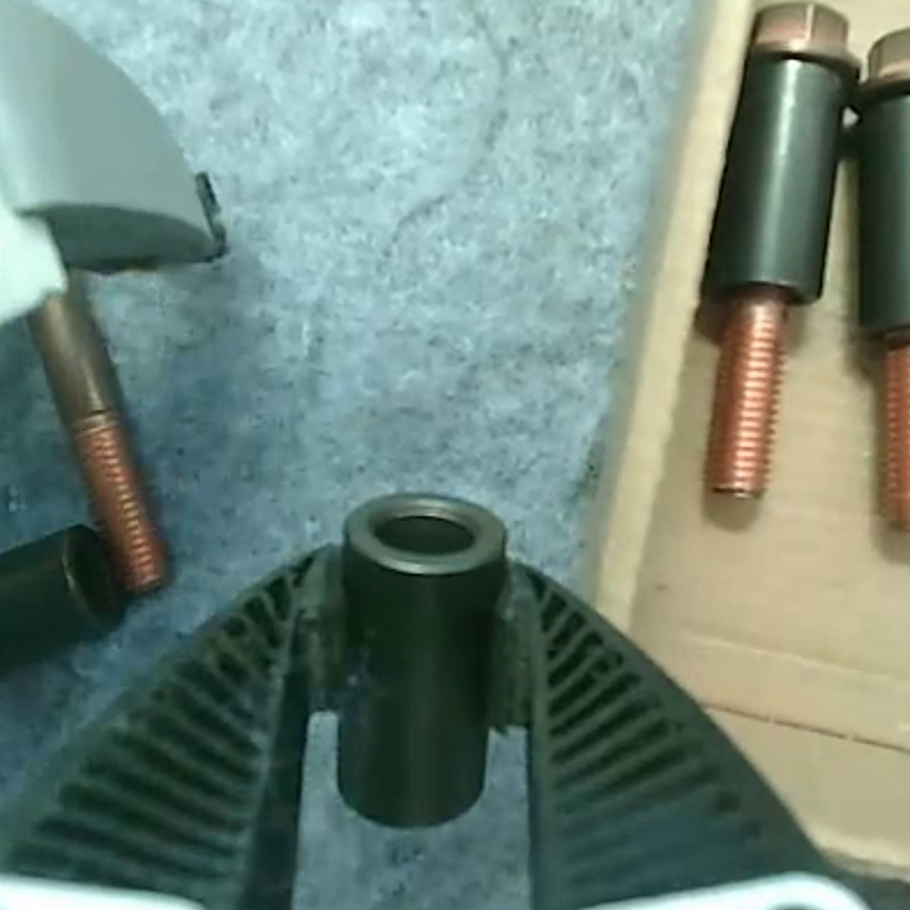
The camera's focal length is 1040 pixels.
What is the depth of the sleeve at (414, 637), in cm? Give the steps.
True size: about 3.9 cm
Endpoints: (396, 824), (428, 497)
Size in the image = sqrt((428 - 396)^2 + (824 - 497)^2) = 329 px
Depth = focal length * true size / size in the image = 1040 * 3.9 / 329 = 12.3 cm
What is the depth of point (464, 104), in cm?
17.8
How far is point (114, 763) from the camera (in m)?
0.087
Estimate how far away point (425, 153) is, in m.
0.177
